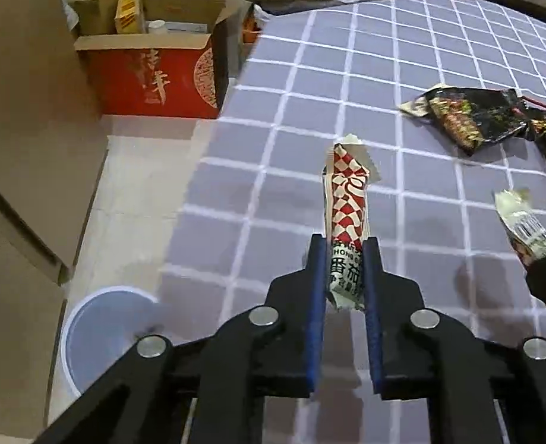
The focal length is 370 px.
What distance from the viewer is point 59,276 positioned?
0.846m

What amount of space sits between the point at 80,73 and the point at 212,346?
100.4 cm

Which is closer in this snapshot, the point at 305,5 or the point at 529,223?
the point at 529,223

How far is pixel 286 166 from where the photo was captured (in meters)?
0.197

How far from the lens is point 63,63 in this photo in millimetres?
740

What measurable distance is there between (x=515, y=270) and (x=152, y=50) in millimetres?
1030

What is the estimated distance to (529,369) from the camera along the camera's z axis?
0.182 feet

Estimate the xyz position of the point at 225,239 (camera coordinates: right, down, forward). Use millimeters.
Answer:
(-23, 8, 175)

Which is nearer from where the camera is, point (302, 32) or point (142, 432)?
point (142, 432)

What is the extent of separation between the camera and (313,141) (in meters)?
0.207

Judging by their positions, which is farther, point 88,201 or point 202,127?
point 202,127

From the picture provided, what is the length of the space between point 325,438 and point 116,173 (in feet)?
3.524

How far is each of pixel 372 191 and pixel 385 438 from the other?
12.5 cm

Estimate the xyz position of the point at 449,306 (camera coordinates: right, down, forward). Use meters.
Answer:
(0.080, 0.043, 0.156)

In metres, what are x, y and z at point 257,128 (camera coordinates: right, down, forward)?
(-0.010, -0.055, 0.211)

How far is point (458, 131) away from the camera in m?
0.197

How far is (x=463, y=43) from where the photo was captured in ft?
0.906

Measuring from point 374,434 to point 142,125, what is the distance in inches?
47.02

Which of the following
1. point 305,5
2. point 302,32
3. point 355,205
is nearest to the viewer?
point 355,205

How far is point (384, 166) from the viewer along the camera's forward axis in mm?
198

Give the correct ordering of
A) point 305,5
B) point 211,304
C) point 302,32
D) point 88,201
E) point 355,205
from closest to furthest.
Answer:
point 355,205
point 211,304
point 302,32
point 305,5
point 88,201

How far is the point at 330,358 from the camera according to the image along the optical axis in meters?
0.146

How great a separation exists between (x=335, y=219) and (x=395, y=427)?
92 mm
